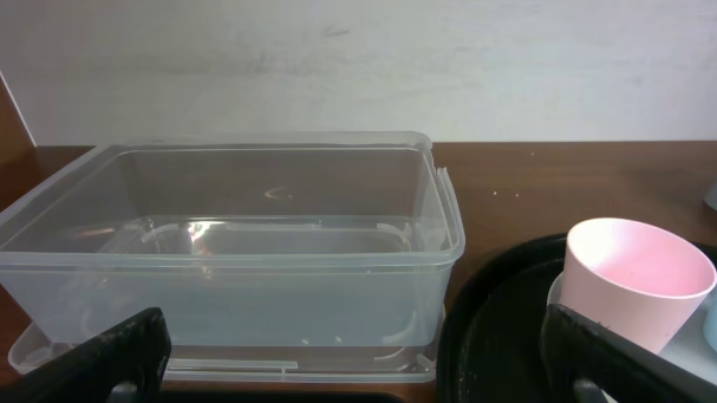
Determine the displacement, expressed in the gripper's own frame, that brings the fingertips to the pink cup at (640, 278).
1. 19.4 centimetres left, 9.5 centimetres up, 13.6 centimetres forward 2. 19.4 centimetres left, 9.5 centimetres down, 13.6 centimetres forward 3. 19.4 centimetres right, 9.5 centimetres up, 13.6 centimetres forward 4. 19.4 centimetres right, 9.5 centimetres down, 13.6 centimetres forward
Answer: 4.
